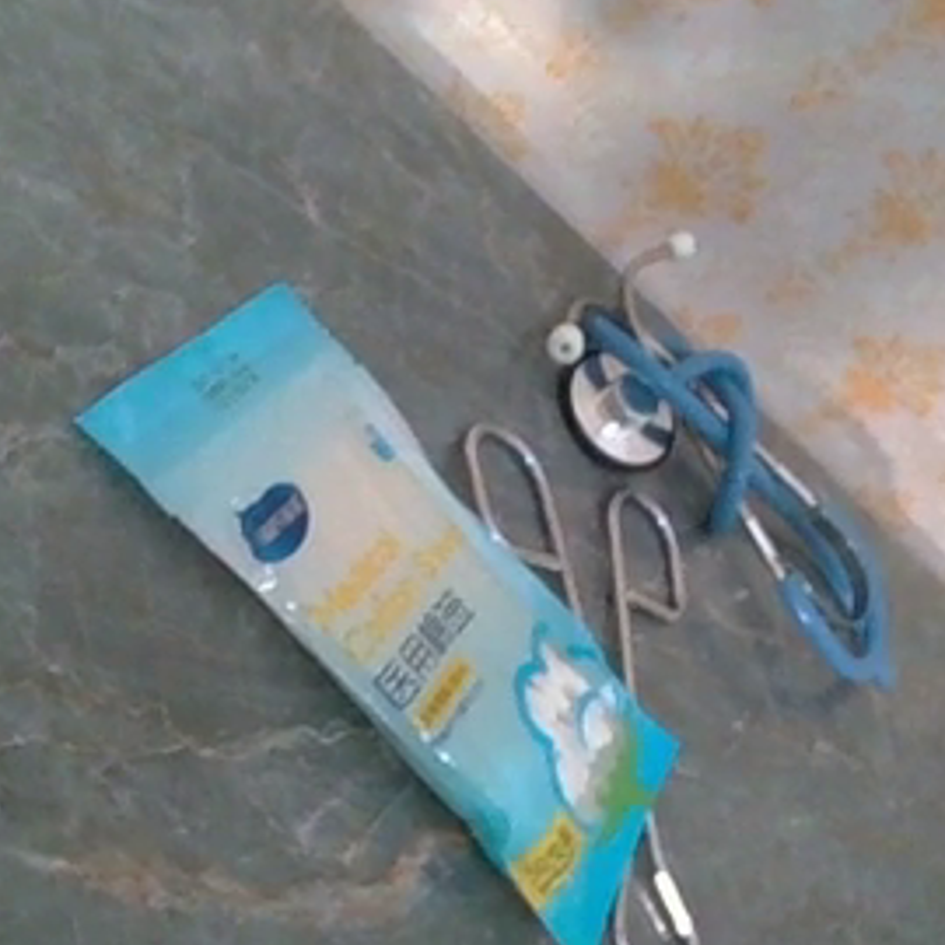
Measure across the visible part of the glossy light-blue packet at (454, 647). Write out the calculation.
Real size ≈ 17.4 cm
Opposite edges: (180, 351), (635, 842)
Apparent size = √((635 - 180)² + (842 - 351)²) = 669 px
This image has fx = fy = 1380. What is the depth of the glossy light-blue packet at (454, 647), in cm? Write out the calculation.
Distance = focal length × real size / apparent size = 1380 × 17.4 / 669 = 35.9 cm
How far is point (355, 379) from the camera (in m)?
0.374
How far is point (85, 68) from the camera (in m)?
0.354
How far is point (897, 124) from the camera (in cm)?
53.4
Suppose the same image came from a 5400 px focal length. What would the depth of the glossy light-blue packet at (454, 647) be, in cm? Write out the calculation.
Distance = focal length × real size / apparent size = 5400 × 17.4 / 669 = 140.4 cm
